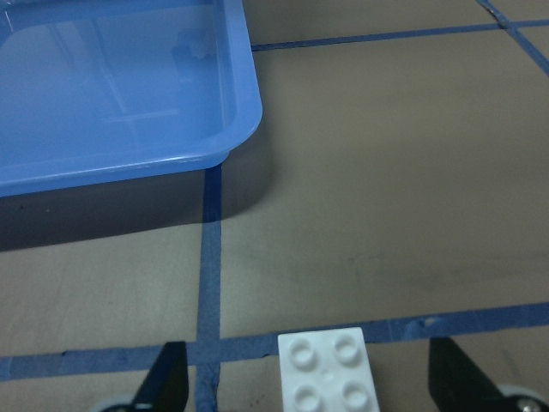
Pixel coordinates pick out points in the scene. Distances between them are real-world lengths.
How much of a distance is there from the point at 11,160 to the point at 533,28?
0.400m

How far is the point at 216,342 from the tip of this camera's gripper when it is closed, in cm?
3.8

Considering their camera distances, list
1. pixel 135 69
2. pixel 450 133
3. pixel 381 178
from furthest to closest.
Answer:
1. pixel 135 69
2. pixel 450 133
3. pixel 381 178

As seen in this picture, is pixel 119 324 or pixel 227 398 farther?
pixel 119 324

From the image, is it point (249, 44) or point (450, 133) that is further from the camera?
point (249, 44)

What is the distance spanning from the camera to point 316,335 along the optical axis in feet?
0.486

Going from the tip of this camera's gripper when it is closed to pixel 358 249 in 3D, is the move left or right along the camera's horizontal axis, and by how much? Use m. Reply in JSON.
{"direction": "right", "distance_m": 0.028}

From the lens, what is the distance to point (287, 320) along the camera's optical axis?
17.4 cm

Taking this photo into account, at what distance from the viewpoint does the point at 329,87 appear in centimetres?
28.7

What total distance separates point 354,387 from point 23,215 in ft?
0.648

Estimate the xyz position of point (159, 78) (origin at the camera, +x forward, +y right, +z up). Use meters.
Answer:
(0.306, -0.090, 0.098)

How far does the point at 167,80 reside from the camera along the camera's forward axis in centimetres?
30.4

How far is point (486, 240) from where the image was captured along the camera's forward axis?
7.62 inches

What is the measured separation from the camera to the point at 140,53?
33.4 centimetres

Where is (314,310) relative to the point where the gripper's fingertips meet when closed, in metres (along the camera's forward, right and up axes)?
(0.016, 0.005, 0.012)

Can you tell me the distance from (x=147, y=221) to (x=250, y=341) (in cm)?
8.8

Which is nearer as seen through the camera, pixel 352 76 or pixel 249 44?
pixel 249 44

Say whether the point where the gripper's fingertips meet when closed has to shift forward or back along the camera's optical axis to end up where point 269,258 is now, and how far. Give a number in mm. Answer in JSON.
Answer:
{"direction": "forward", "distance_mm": 35}

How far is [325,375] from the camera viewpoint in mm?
139

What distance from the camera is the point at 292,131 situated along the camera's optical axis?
25.6cm

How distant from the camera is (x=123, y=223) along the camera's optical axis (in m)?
0.215

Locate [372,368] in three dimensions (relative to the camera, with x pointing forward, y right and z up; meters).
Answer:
(0.159, 0.038, -0.065)

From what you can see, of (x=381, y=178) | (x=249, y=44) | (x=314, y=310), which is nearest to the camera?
(x=314, y=310)

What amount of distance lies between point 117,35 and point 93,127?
13.4 cm

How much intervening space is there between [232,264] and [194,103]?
13.9cm

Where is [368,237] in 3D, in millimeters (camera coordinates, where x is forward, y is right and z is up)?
(200, 46, -16)
